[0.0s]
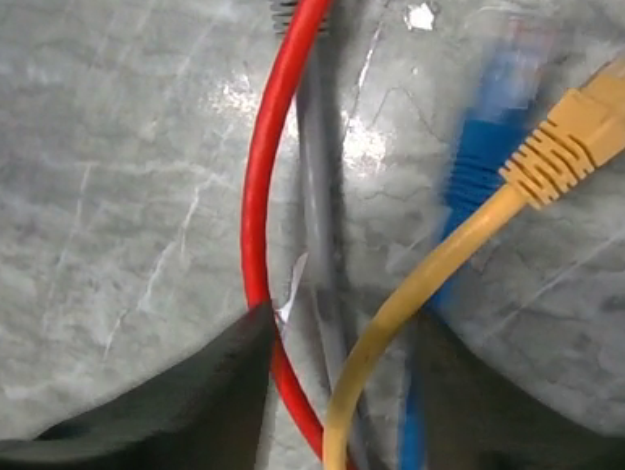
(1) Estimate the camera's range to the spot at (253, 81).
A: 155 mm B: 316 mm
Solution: A
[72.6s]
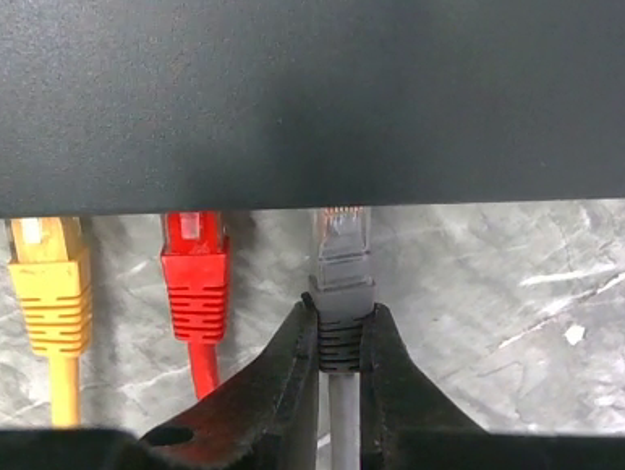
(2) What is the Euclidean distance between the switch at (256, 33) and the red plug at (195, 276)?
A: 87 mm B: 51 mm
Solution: B
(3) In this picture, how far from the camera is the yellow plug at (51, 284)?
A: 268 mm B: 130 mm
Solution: B
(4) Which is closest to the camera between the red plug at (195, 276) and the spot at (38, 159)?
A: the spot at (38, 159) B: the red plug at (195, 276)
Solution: A
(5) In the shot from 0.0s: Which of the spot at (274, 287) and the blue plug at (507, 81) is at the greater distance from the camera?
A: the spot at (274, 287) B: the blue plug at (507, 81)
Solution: A
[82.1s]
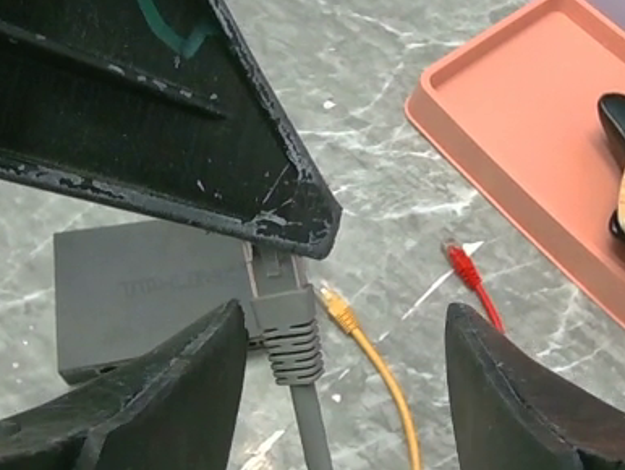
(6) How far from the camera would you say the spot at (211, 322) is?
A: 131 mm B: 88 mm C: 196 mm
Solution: A
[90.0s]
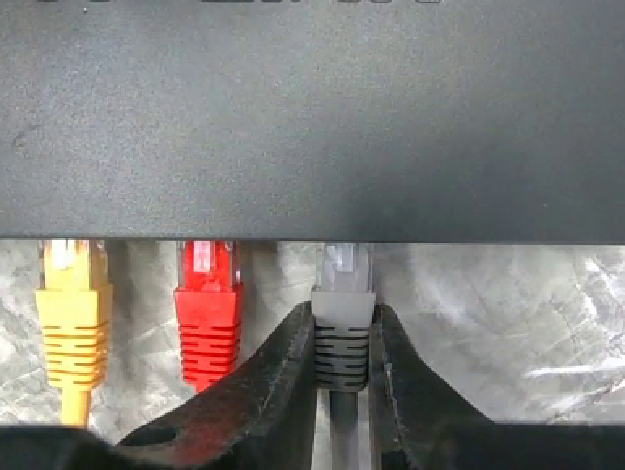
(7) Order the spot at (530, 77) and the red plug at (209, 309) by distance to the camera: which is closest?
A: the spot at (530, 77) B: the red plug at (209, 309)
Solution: A
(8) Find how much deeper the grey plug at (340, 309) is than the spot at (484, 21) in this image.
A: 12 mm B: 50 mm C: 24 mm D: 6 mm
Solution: C
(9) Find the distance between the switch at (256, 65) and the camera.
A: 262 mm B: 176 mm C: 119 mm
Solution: C
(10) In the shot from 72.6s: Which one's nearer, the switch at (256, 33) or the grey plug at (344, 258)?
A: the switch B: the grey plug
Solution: A
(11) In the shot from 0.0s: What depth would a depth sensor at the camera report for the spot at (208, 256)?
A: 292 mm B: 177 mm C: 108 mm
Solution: B
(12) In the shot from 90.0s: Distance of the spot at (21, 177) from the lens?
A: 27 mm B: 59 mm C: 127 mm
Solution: C
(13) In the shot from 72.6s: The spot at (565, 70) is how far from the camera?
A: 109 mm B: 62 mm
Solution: A
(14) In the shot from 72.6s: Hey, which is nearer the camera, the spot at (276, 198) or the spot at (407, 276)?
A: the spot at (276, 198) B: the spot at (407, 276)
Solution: A
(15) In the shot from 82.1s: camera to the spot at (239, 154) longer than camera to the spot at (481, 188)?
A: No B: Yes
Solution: A
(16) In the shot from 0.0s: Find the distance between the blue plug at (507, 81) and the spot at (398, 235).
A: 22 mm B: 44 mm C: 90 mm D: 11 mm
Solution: B
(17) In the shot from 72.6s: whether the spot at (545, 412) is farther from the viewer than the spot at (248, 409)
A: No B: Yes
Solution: B
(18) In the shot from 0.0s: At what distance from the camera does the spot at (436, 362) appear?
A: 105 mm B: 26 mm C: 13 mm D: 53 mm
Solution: A
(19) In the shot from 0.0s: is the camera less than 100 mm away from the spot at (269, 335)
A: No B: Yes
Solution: A
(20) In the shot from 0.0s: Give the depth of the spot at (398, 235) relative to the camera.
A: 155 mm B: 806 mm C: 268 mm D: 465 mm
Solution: A
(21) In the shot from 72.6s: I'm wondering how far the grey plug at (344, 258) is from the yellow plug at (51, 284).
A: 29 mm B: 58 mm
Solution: B
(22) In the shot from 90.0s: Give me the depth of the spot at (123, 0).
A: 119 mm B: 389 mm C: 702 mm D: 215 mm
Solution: A
